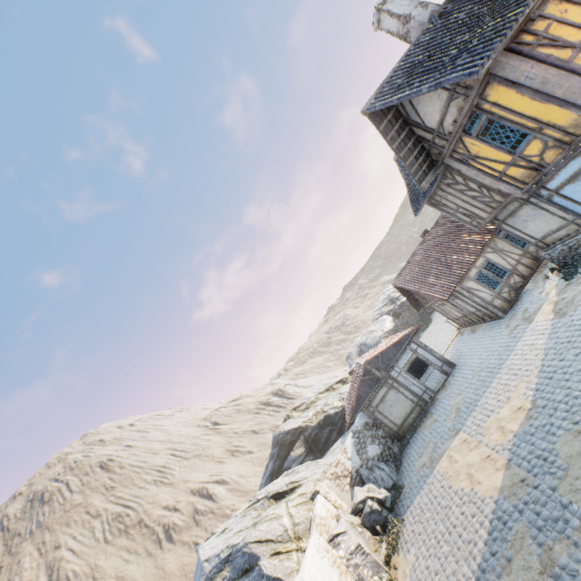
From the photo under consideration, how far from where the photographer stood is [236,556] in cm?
1290

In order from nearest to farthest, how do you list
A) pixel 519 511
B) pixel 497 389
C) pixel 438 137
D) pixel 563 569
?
pixel 563 569 → pixel 519 511 → pixel 438 137 → pixel 497 389

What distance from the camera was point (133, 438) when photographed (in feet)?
218

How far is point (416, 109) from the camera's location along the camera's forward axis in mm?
10000

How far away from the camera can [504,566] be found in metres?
6.91

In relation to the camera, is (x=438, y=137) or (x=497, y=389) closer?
(x=438, y=137)

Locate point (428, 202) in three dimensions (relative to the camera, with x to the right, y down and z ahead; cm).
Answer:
(732, -463, 1536)

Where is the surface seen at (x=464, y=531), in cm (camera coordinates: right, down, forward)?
(522, 724, 873)

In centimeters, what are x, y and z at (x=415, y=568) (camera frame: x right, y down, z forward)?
(413, 920, 961)

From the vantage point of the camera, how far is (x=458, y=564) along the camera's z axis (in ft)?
26.7

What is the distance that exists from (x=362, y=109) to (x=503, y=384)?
1204cm

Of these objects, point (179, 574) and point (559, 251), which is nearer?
point (559, 251)

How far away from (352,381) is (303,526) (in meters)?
13.8

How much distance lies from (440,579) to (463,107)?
14.0m

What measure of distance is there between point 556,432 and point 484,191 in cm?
931

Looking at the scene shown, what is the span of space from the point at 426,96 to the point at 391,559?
1666 centimetres

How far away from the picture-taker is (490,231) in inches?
680

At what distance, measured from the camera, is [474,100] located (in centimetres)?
850

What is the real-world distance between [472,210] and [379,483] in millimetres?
14402

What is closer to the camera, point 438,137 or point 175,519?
point 438,137

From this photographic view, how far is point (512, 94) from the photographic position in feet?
25.6

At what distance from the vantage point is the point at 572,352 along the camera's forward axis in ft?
31.1

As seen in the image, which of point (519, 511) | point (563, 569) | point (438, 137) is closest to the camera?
point (563, 569)
